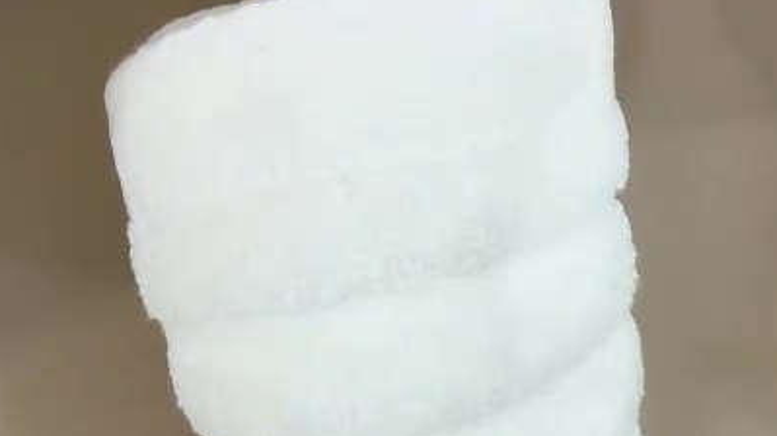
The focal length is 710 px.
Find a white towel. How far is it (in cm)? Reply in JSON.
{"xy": [372, 160], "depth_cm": 7.8}
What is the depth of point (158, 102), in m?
0.08
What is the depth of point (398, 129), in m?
0.08
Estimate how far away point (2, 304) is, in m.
0.12
